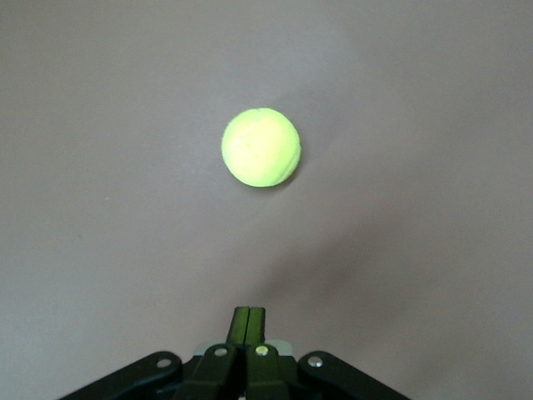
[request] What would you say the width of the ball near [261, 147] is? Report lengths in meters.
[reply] It measures about 0.067 m.
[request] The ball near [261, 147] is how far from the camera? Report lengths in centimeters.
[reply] Estimated at 25.7 cm.
